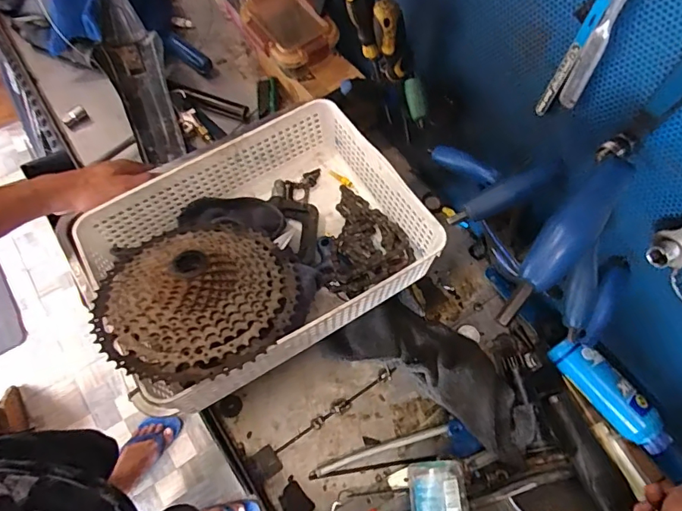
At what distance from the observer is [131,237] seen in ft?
1.847

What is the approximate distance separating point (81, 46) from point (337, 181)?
491 millimetres

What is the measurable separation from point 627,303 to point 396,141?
40.1cm

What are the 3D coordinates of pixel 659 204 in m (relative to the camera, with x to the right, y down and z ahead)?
(0.279, -0.045, 0.417)

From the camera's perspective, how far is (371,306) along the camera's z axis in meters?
0.521

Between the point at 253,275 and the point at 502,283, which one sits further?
the point at 502,283

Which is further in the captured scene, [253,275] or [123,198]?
[123,198]

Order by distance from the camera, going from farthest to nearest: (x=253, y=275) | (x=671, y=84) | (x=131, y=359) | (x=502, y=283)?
1. (x=502, y=283)
2. (x=253, y=275)
3. (x=131, y=359)
4. (x=671, y=84)

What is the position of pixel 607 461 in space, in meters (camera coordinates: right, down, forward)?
(0.307, 0.238, 0.548)

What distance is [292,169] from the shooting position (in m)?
0.617

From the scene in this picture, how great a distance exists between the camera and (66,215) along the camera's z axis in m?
0.569

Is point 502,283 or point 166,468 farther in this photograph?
point 166,468

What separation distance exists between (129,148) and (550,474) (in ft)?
2.295

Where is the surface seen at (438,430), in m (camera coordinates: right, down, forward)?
(0.117, 0.211, 0.572)

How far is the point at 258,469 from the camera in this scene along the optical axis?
1.810 ft

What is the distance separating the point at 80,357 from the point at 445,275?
1.188 meters

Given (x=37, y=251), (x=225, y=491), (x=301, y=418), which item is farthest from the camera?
(x=37, y=251)

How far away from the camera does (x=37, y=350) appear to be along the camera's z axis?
139.1 centimetres

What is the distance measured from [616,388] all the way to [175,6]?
91.2cm

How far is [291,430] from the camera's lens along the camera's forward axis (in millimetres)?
572

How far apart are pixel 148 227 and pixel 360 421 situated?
34.5 cm

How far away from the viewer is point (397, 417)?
582 mm

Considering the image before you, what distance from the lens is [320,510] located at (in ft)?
1.753
